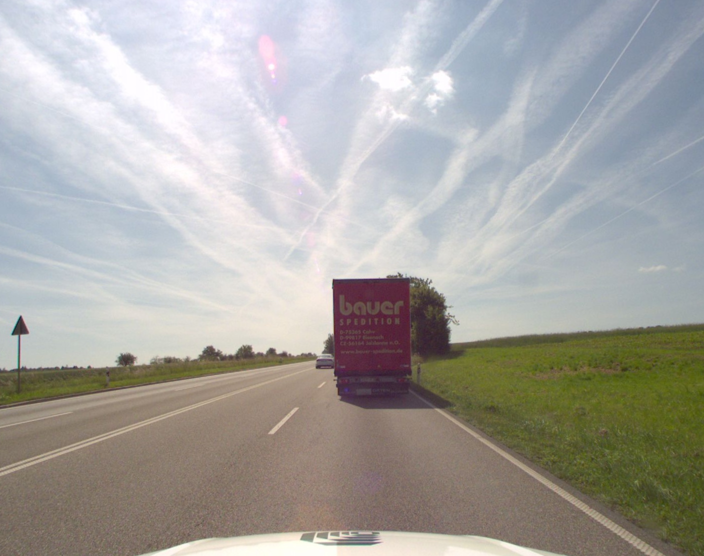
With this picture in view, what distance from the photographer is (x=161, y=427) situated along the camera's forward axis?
967 cm

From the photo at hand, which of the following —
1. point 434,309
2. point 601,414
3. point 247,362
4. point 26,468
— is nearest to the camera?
point 26,468

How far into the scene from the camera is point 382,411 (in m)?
12.0

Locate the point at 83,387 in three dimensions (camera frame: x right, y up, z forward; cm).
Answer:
(-1230, -493, 2130)

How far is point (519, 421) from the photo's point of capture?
985cm

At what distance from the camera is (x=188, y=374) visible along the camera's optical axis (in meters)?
32.7

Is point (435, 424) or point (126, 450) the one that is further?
point (435, 424)

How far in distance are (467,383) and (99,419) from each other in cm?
1497

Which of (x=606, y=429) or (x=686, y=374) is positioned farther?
(x=686, y=374)

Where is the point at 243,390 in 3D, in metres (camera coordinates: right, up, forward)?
(-4.50, -4.62, 19.52)

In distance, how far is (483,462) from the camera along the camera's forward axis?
6.37 meters

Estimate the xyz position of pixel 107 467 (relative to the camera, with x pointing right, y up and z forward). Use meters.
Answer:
(-3.33, -2.54, 6.22)

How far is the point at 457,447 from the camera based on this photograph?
24.3 feet

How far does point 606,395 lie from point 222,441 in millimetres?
11693

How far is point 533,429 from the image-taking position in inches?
350

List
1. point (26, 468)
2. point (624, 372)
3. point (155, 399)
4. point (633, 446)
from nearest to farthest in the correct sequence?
1. point (26, 468)
2. point (633, 446)
3. point (155, 399)
4. point (624, 372)

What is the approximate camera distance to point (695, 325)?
182 feet

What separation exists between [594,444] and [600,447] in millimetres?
257

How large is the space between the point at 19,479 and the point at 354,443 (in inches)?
188

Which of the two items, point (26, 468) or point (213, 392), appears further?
point (213, 392)

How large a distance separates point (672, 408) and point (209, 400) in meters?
12.9

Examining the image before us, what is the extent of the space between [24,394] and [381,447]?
16.0 meters

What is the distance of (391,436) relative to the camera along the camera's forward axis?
8.30 metres
